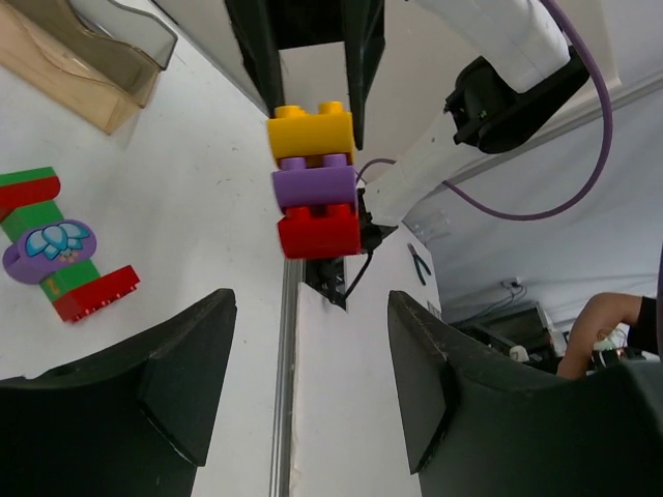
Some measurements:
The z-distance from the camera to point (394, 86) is 0.822 m.
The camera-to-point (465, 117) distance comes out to 0.466 m.
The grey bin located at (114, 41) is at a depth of 0.445 m.
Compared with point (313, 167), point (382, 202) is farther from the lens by 0.431 m.
